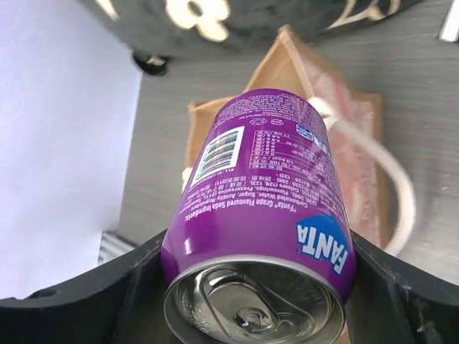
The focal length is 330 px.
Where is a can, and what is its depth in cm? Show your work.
Location: (260, 188)
Opposite edges: (167, 231), (347, 223)
Span in the image = √((347 - 167)² + (231 - 223)²) = 180 px
Physical span ≈ 5.8 cm
Depth = focal length × physical span / span in the image = 330 × 5.8 / 180 = 10.6 cm
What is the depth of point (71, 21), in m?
0.707
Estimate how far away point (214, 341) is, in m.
0.110
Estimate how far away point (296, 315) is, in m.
0.098
